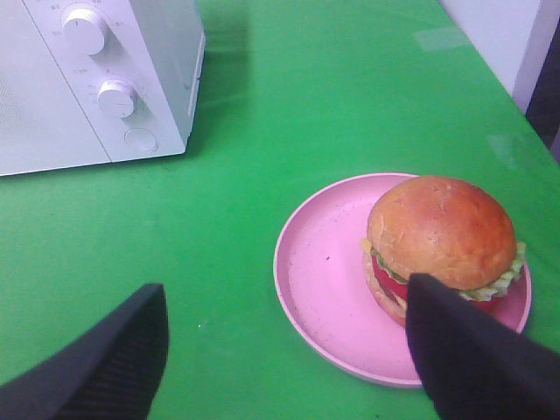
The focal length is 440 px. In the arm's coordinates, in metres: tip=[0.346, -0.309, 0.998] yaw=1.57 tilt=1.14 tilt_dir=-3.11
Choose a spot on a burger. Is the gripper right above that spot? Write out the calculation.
Burger: pixel (442, 237)
Where the gripper would land: below the picture
Gap right in the picture ≈ 0.106 m
Gap up in the picture ≈ 0.127 m
Picture right, in the arm's axes = (cos(yaw), sin(yaw)) = (cos(1.57), sin(1.57)) = (0.001, 1.000)
Picture up, in the arm's axes = (-sin(yaw), cos(yaw)) = (-1.000, 0.001)
Move = gap right * picture right + gap up * picture up = 0.106 * (0.001, 1.000) + 0.127 * (-1.000, 0.001) = (-0.127, 0.106) m
New position = tip + move = (0.346, -0.309) + (-0.127, 0.106) = (0.219, -0.203) m
Length of the move = sqrt((-0.127)^2 + 0.106^2) = 0.165 m
Lined up (within 0.02 m)? 0.165 >= 0.02, so no
